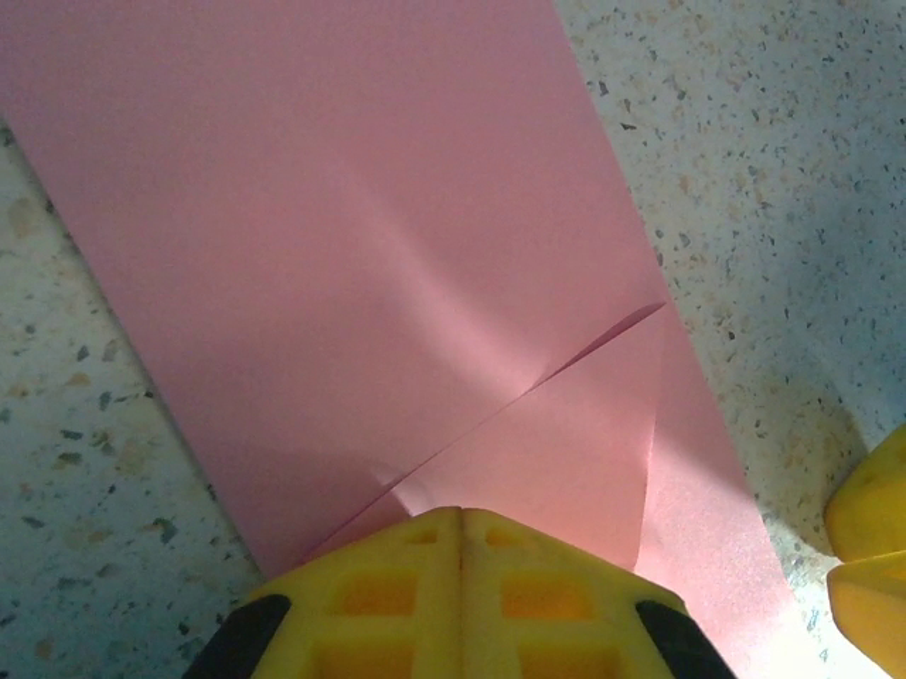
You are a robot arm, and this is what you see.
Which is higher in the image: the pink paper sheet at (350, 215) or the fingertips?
The pink paper sheet at (350, 215) is higher in the image.
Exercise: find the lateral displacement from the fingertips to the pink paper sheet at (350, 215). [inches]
About 0.8 inches left, I think.
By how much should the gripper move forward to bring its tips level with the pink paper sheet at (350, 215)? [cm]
Roughly 2.6 centimetres.
